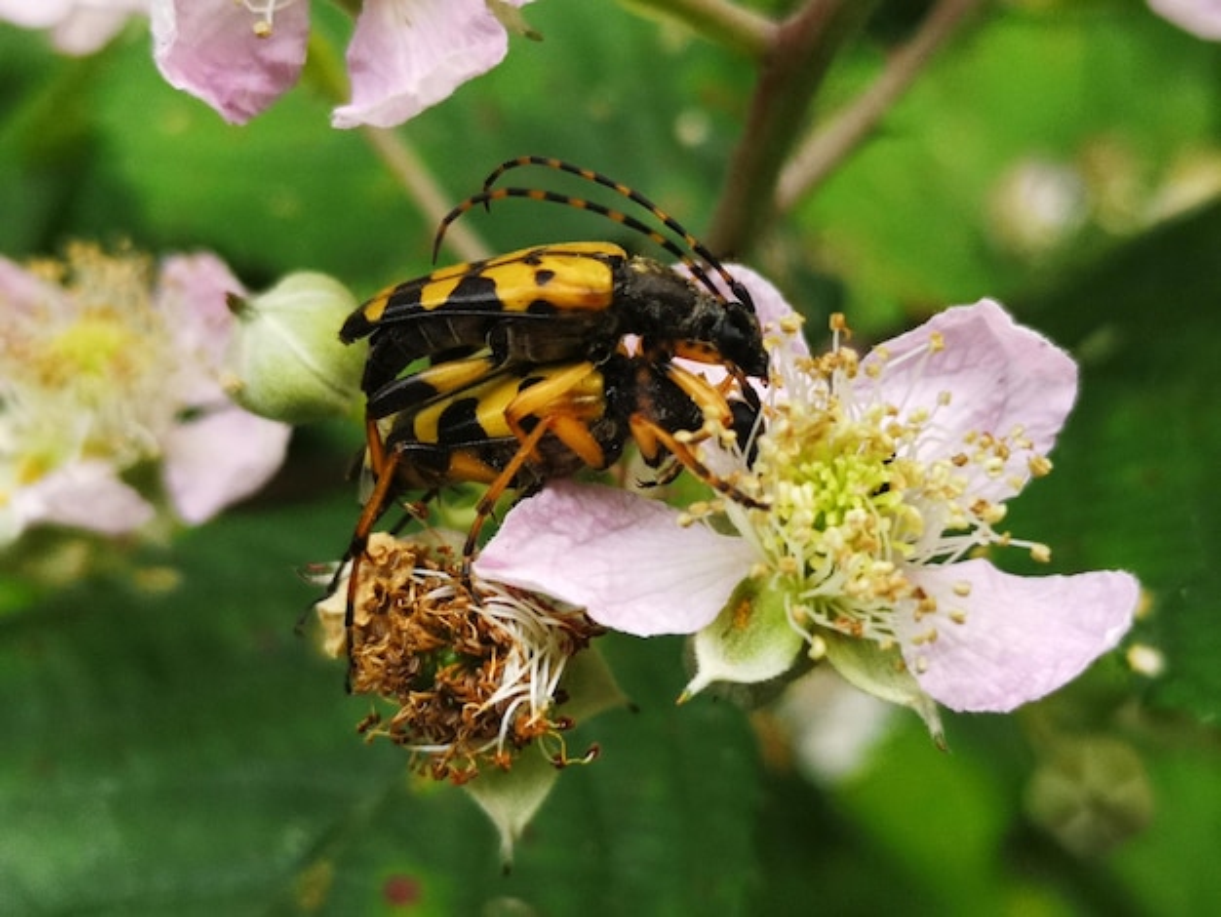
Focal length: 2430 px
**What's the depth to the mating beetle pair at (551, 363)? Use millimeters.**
~98 millimeters

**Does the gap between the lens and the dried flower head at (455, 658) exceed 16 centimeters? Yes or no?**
No

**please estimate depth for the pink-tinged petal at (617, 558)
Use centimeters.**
~9.7 centimeters

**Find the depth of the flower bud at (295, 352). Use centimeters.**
~10.5 centimeters

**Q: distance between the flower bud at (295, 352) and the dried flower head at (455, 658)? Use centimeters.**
~1.6 centimeters

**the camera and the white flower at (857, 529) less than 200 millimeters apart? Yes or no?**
Yes

